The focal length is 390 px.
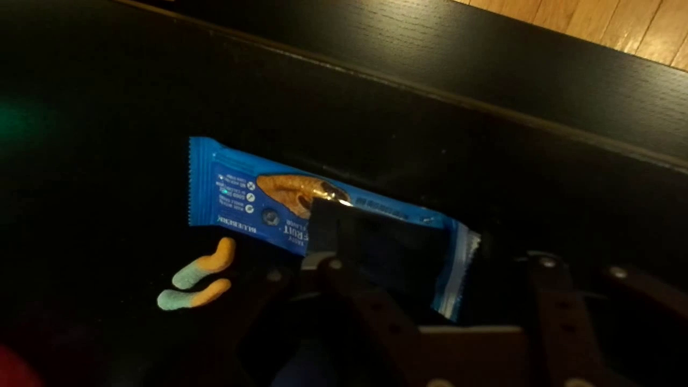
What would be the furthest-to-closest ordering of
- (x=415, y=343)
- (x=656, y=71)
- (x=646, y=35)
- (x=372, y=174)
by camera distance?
(x=646, y=35) > (x=656, y=71) > (x=372, y=174) > (x=415, y=343)

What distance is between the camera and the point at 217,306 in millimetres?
237

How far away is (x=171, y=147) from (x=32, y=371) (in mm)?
263

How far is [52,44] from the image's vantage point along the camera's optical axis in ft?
0.713

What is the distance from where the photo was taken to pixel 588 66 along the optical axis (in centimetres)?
39.5

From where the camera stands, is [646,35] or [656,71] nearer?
[656,71]

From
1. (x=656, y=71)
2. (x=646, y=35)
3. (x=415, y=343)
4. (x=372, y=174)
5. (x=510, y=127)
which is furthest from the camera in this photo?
(x=646, y=35)

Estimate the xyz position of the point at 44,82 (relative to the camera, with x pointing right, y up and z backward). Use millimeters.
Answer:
(-174, 65, -228)

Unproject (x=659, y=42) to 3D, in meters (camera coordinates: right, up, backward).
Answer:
(0.578, 0.284, -0.729)

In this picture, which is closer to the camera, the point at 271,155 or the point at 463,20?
the point at 271,155

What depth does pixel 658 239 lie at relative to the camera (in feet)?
0.504

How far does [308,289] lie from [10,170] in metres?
0.258

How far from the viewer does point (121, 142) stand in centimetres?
22.3

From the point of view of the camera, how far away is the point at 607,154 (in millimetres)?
150

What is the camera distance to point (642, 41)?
28.98 inches

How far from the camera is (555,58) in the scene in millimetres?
401

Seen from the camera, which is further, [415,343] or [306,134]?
[306,134]

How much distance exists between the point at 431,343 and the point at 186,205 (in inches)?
7.01

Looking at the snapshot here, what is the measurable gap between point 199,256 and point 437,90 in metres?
0.162

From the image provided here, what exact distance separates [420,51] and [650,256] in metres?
0.339

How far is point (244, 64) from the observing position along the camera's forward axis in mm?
185

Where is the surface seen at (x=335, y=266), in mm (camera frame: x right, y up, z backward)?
(-3, -22, -123)

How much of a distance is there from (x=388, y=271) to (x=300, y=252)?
0.148ft
